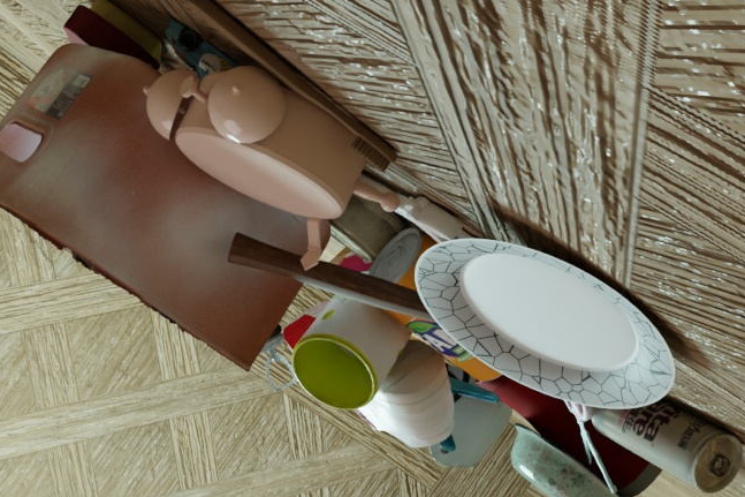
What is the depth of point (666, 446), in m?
0.89
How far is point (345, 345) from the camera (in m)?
0.92
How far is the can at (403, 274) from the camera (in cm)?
93.0
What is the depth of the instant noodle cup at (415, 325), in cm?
108.7
